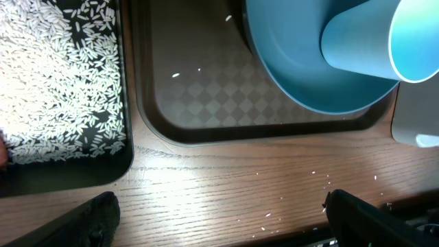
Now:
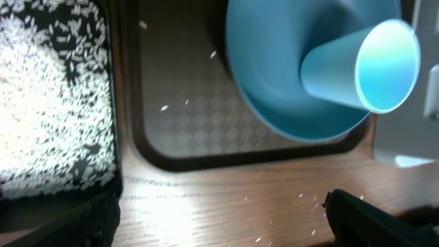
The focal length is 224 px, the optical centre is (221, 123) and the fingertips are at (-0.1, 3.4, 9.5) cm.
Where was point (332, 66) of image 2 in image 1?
[360, 31]
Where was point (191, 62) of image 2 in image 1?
[204, 26]
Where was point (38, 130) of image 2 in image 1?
[45, 94]
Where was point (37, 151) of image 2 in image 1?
[45, 117]
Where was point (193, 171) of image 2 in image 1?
[204, 143]
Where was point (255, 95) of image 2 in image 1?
[273, 64]
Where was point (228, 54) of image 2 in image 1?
[246, 18]
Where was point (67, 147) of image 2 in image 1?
[75, 114]
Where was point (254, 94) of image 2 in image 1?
[271, 63]
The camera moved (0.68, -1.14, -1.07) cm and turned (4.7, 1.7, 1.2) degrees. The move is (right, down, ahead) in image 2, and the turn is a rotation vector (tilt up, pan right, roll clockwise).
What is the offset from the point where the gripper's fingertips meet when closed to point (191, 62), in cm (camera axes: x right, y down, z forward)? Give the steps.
Same point in image 1: (204, 26)
Lens distortion: small
Corrected for the turn = (204, 26) rotated by (-4.7, -1.7, -1.2) degrees = (196, 47)
Parallax in y = 47 - 62 = -15 px
Pixels from centre = 47 - 123 = -76 px
Depth = (focal length * move down - pixels from centre * move ahead) / parallax = (224 * (-1.14) - (-76) * (-1.07)) / (-15) = (-255.36 - 81.32) / (-15) = -336.68 / (-15) = 22.4 cm
Right of the camera = (x - centre x) * depth / focal length = (191 - 221) * 22.4 / 224 = -3.0 cm
Down from the camera = (y - centre y) * depth / focal length = (62 - 123) * 22.4 / 224 = -6.1 cm
From the fingertips = (right, down, depth) - fingertips = (-3.0, -6.1, 22.4) - (-0.1, 3.4, 9.5) = (-2.9, -9.5, 12.9) cm
If I closed now, would that point be between the fingertips? no
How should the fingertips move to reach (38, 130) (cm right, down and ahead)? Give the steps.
Same point in image 1: (45, 94)
Lens distortion: small
Corrected for the turn = (45, 94) rotated by (-4.7, -1.7, -1.2) degrees = (35, 116)
Parallax in y = 116 - 130 = -14 px
Pixels from centre = 116 - 123 = -7 px
Depth = (focal length * move down - pixels from centre * move ahead) / parallax = (224 * (-1.14) - (-7) * (-1.07)) / (-14) = (-255.36 - 7.49) / (-14) = -262.85 / (-14) = 18.8 cm
Right of the camera: about -15.6 cm
Down from the camera: about 0.5 cm
From the fingertips = (right, down, depth) - fingertips = (-15.6, 0.5, 18.8) - (-0.1, 3.4, 9.5) = (-15.5, -2.9, 9.3) cm
If I closed now, would that point be between the fingertips? no
